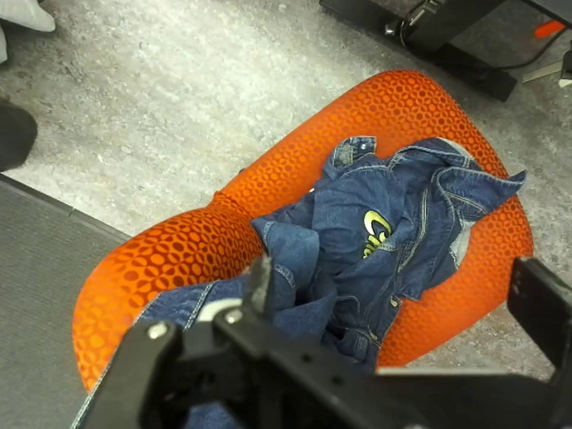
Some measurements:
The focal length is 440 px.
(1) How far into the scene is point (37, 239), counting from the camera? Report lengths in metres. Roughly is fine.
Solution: 1.37 m
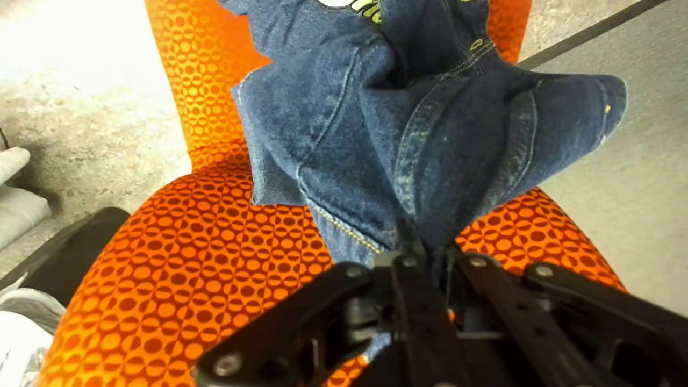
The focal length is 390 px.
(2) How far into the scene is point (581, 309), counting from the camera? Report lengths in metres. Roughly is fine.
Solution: 0.11 m
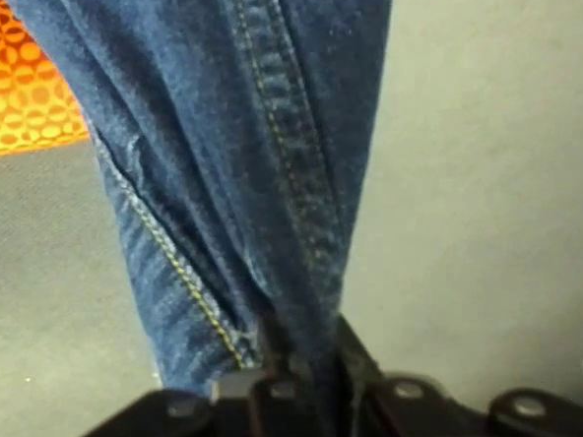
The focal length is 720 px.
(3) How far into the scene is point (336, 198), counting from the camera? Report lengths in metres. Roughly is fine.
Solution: 0.16 m
